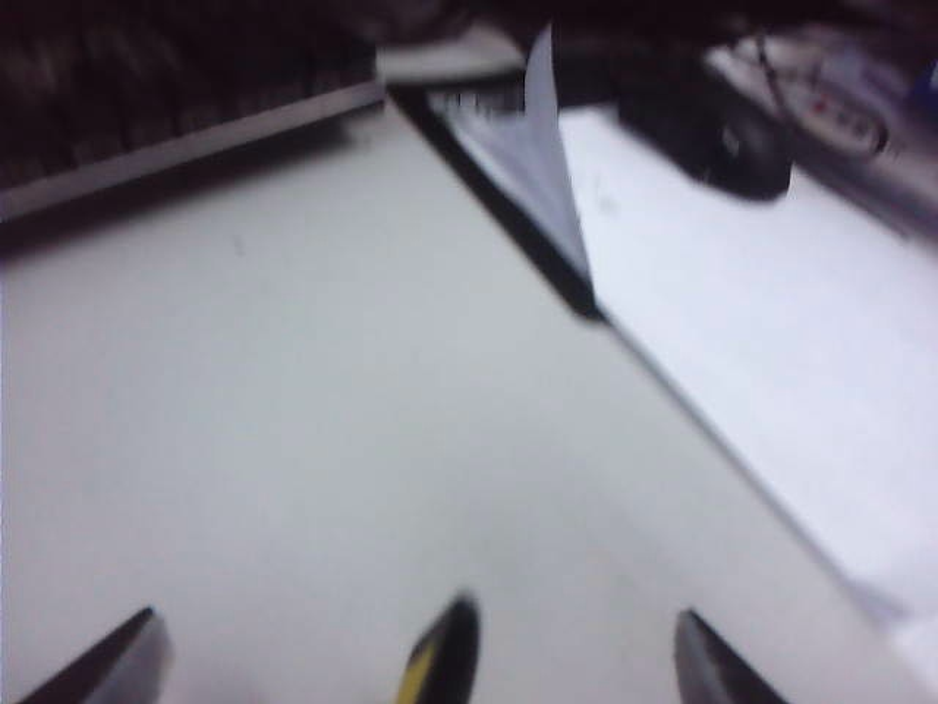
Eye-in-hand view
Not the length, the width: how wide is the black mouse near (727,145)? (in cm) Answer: The black mouse near (727,145): about 5.1 cm.
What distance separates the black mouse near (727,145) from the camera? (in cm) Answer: Around 36.3 cm.
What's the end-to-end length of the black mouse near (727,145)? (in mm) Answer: 111 mm end to end.
